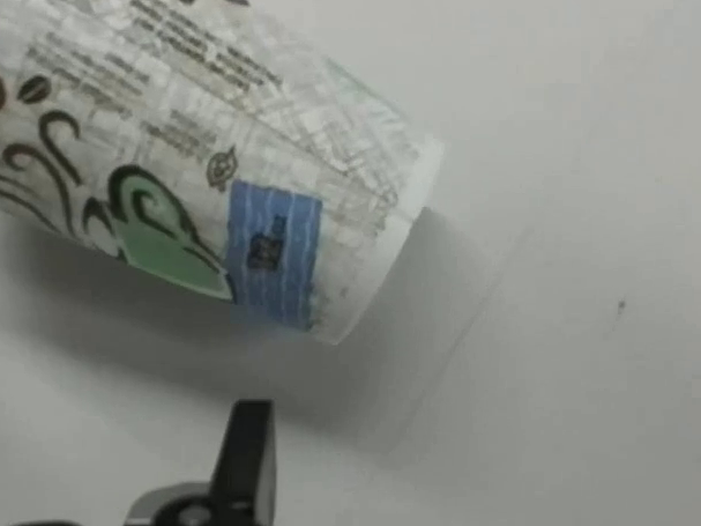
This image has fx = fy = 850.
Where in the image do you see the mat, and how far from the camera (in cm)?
no mat in view

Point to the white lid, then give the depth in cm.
not found

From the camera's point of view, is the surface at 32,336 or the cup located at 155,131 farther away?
the surface at 32,336

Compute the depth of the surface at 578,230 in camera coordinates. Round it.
25 cm

